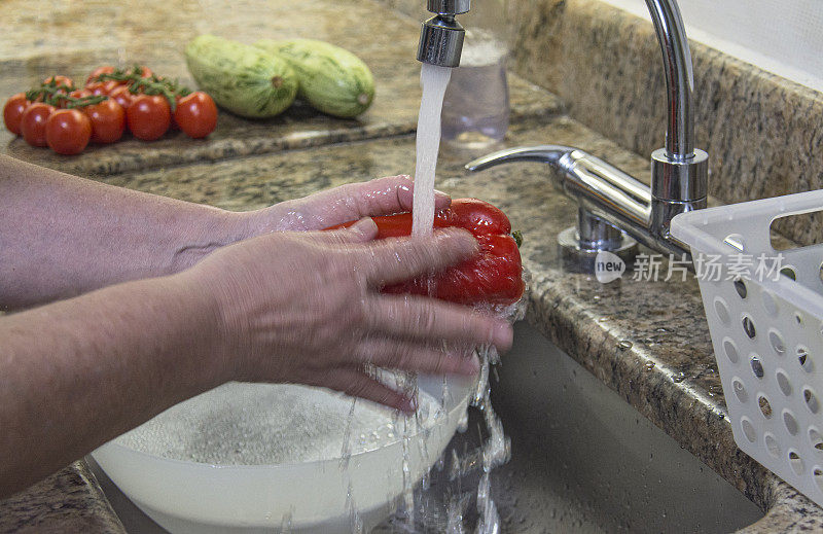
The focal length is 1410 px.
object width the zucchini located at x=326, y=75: 5 centimeters.
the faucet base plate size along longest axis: 5 centimeters.
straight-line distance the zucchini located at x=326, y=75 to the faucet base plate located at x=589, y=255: 34 centimeters.
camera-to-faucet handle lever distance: 96 centimeters.
